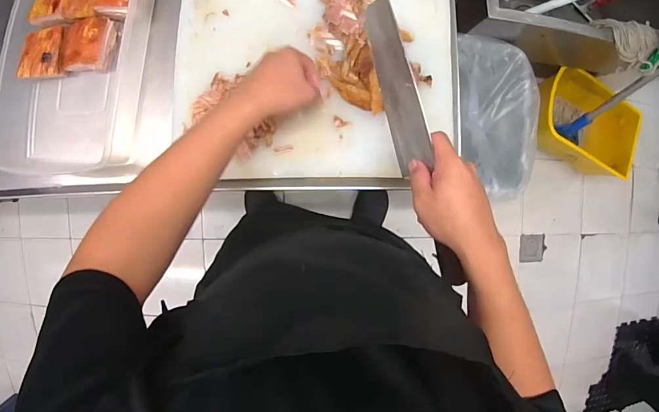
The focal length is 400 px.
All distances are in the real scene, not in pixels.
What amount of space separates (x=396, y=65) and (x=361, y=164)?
0.158 meters

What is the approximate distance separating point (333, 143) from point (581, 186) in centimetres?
139.0

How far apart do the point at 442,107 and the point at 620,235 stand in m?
1.525

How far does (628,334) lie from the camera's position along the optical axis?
1.547 meters

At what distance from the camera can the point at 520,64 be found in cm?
91.0

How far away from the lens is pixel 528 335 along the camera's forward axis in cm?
36.8

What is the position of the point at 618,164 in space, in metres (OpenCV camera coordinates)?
(1.012, -0.158, 1.147)

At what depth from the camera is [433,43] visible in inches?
20.60

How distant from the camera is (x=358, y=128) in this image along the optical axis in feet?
1.745

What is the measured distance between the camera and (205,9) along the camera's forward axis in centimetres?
51.5

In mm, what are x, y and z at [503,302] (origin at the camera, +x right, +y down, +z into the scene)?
(169, 93, 359)

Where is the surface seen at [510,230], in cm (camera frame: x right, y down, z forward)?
(70.4, 9.3, 145.9)

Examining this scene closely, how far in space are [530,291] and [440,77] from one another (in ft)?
4.287

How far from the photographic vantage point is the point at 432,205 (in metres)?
0.378

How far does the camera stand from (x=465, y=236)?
36.6cm

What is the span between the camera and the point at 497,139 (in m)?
1.000
